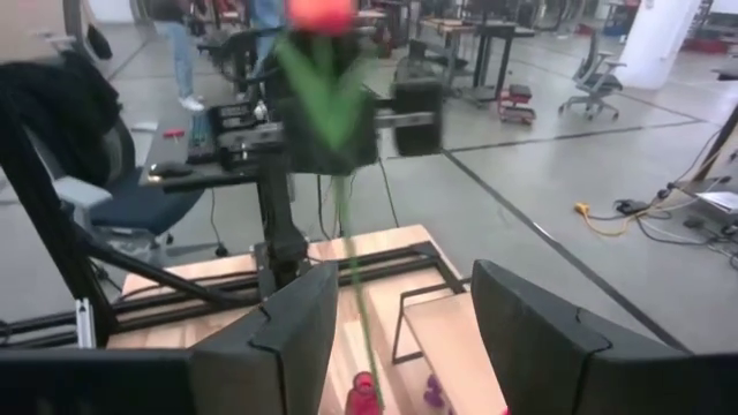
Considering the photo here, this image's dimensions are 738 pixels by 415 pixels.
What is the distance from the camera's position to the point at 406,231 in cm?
105.1

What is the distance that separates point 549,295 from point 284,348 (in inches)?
2.23

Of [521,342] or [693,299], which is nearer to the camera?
[521,342]

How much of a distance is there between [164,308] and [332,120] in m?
0.710

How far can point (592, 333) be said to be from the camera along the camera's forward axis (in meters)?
0.064

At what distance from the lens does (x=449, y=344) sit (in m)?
0.574

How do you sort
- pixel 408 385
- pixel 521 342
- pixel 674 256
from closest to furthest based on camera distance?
1. pixel 521 342
2. pixel 408 385
3. pixel 674 256

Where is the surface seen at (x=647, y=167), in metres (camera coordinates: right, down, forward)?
(2.494, -0.374, 3.340)

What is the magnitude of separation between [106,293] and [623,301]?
231.7 cm

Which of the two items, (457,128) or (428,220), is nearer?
(428,220)

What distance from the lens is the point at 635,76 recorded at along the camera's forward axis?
492.6 centimetres

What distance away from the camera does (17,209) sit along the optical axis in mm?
2541

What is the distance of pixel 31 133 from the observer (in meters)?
1.392

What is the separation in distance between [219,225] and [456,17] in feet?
13.337

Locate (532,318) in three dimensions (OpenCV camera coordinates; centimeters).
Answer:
(3.2, 2.2, 7.4)

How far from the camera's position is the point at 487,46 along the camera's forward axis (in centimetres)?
468.3

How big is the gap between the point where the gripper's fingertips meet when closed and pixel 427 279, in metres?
0.819

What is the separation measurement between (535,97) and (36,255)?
205.51 inches

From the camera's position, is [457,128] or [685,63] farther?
[685,63]

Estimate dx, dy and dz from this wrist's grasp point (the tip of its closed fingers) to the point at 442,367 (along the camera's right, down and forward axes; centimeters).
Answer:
(9.4, 21.0, 43.2)

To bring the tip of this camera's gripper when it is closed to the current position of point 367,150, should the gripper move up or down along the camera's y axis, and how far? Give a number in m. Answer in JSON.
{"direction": "up", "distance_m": 0.061}

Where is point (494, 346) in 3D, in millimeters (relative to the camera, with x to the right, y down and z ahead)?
(30, 34, 91)

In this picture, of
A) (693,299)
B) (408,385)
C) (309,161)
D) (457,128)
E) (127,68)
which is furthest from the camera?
(127,68)

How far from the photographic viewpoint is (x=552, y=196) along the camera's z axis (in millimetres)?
2907

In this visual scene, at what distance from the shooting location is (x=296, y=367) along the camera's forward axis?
0.220ft

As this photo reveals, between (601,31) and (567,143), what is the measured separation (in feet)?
7.132

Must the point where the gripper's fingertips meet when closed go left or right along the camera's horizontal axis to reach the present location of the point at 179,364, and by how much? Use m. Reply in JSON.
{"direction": "left", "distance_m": 0.029}
